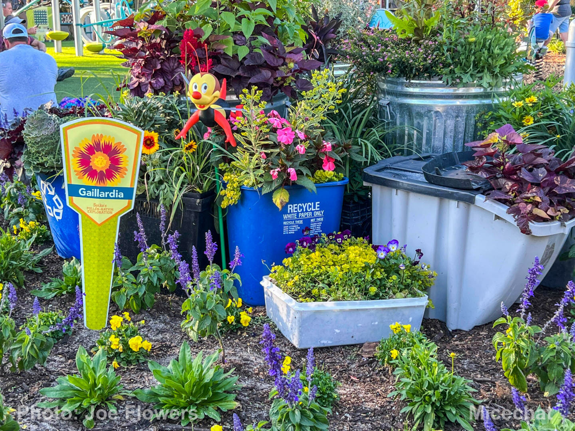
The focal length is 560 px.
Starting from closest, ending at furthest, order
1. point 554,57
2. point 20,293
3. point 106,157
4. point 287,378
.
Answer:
point 287,378 → point 106,157 → point 20,293 → point 554,57

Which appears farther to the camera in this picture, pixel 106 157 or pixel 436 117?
pixel 436 117

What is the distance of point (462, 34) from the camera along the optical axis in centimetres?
356

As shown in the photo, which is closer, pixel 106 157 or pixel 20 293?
pixel 106 157

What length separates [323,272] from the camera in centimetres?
271

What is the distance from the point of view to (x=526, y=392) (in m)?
2.28

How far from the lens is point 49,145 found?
10.7ft

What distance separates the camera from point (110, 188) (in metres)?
2.73

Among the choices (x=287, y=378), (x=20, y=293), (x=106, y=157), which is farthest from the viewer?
(x=20, y=293)

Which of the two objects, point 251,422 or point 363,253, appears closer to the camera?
point 251,422

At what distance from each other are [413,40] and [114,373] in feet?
8.81

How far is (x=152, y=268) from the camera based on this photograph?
2832mm

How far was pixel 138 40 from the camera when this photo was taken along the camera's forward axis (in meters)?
3.40

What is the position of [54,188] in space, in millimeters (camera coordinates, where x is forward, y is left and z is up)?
(3336, 1380, 157)

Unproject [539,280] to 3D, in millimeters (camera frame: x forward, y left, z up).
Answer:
(2662, -1192, -309)

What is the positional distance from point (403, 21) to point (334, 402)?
8.25ft

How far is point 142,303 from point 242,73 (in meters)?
1.39

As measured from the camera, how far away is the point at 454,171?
2863 mm

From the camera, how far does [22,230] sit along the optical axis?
386 cm

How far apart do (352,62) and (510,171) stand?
1.78 m

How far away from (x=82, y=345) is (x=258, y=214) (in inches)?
41.8

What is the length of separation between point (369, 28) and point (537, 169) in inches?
76.3

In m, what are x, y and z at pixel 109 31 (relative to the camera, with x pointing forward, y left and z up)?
(3.46, 1.09, 1.13)
